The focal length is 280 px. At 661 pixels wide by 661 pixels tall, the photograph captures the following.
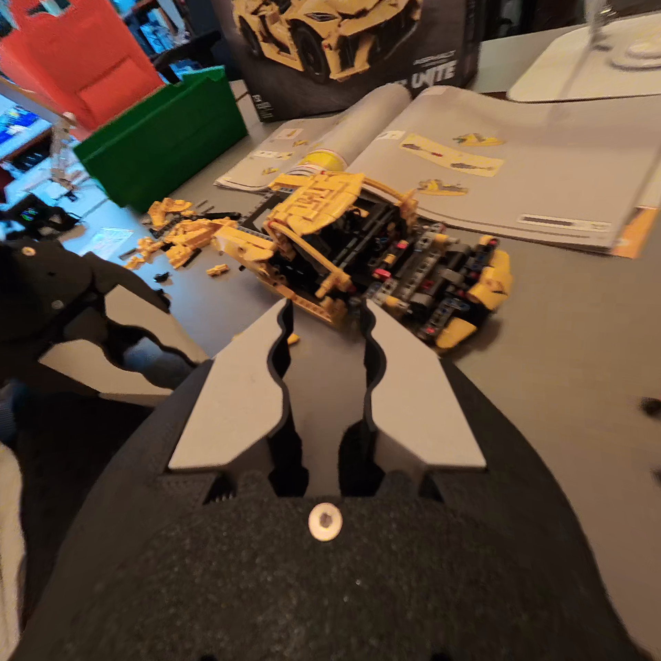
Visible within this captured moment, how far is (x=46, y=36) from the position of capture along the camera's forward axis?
2.196 ft

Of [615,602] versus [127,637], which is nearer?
[127,637]

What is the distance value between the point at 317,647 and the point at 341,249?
0.655 feet

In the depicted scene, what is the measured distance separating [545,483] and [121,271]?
0.266 meters

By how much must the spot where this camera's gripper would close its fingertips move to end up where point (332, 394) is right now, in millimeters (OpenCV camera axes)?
(2, 60, 41)

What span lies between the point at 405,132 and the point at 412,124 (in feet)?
0.055

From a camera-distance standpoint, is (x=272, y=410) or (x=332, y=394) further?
(x=332, y=394)

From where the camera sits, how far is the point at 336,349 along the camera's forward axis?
0.212m

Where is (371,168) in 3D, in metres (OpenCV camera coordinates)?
(0.042, -0.166, 0.283)

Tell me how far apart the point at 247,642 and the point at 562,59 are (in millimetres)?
528

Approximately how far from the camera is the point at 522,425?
5.80 inches

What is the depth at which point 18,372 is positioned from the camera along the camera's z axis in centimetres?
17.0

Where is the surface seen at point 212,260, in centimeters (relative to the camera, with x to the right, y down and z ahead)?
(-14.5, -8.7, 34.2)

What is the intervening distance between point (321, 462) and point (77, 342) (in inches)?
7.11

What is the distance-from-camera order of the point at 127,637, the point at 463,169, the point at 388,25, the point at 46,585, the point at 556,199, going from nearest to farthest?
the point at 127,637, the point at 46,585, the point at 556,199, the point at 463,169, the point at 388,25

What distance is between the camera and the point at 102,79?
765mm

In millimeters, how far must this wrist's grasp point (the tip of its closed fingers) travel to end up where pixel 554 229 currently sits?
183

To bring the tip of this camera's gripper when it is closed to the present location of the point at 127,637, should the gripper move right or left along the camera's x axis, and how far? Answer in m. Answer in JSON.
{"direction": "left", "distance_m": 0.027}

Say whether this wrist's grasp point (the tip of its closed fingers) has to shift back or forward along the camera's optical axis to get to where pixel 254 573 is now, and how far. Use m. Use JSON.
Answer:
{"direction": "back", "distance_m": 0.109}

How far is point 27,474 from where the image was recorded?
0.712ft

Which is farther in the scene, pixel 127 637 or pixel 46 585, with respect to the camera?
pixel 46 585

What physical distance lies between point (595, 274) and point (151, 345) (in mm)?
376

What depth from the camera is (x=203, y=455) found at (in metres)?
0.064

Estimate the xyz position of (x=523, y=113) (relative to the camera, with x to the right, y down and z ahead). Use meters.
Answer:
(0.201, -0.226, 0.288)

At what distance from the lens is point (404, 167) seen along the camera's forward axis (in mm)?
277

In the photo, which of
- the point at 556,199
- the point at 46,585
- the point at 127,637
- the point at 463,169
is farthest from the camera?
the point at 463,169

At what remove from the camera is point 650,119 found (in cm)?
22.9
